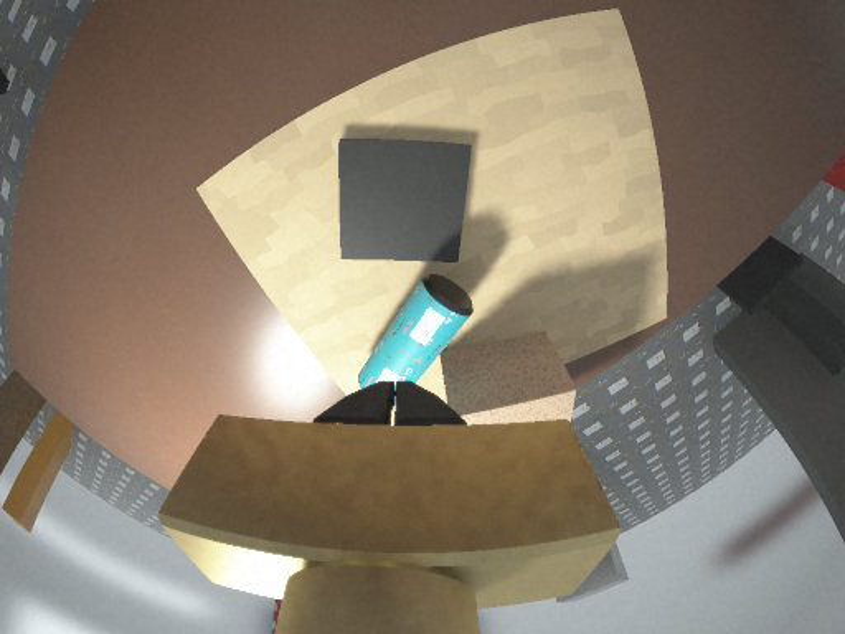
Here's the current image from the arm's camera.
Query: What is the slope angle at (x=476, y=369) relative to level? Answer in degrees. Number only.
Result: 90
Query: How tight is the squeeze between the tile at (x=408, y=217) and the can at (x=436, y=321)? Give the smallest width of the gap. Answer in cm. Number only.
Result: 1.1
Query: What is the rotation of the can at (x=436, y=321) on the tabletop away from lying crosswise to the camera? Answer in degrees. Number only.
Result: 58
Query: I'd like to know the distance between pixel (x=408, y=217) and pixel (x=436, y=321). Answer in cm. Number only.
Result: 8.8
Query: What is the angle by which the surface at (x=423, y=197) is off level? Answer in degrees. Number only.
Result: 0
